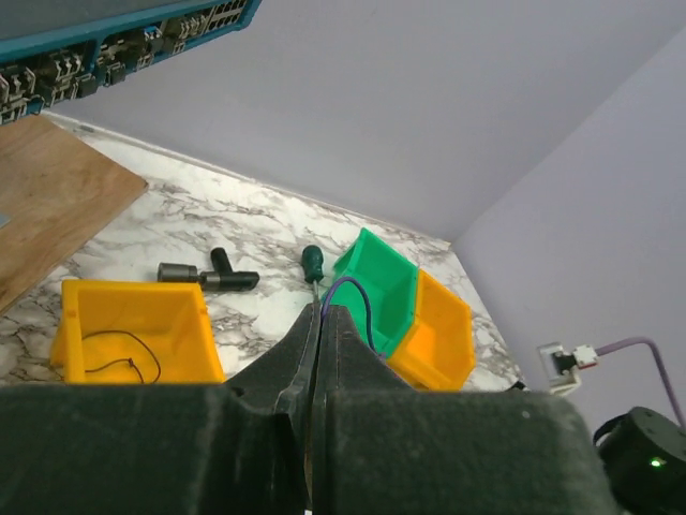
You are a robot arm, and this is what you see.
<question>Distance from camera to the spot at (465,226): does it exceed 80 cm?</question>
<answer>yes</answer>
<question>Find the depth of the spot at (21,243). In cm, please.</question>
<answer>Around 41.3 cm.</answer>
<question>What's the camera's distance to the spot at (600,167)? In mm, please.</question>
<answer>Close to 834 mm.</answer>
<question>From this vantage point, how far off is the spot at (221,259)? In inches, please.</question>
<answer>It's about 21.7 in away.</answer>
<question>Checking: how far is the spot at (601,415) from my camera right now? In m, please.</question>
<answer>I'd estimate 0.759 m.</answer>
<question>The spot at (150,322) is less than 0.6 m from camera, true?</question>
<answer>yes</answer>
